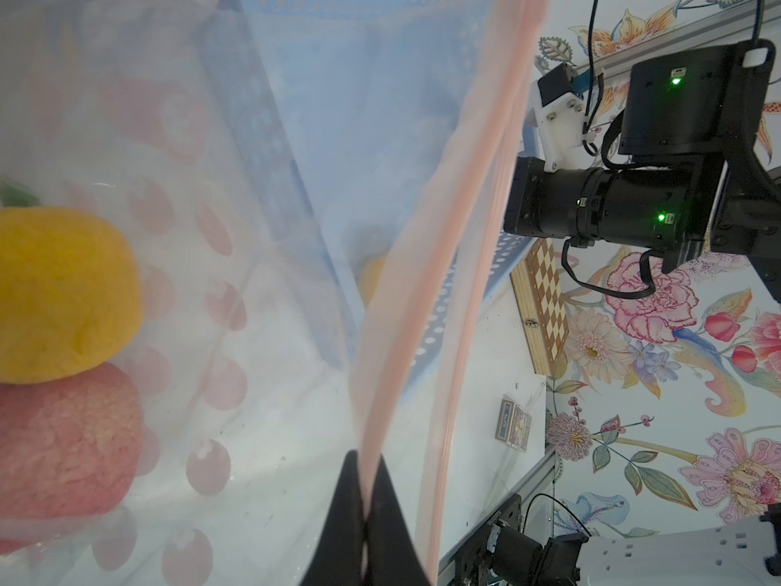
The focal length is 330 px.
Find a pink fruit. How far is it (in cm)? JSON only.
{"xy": [28, 454], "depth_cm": 13.5}
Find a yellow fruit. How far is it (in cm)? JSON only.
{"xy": [21, 283], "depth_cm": 12.3}
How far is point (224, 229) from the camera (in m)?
0.22
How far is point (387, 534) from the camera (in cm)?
6.5
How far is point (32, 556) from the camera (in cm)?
15.1
